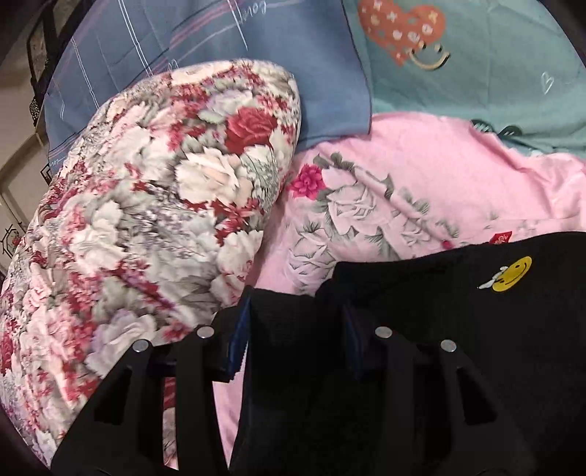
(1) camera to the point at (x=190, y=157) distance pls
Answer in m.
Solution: 0.203 metres.
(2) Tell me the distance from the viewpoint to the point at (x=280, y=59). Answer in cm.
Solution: 29.8 centimetres.
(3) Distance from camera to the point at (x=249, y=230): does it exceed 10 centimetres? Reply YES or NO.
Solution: YES.
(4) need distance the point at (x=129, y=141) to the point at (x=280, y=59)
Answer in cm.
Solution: 27.1 centimetres.
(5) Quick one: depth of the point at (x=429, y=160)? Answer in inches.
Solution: 11.0 inches.
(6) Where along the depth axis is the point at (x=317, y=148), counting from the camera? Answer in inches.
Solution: 13.8 inches.
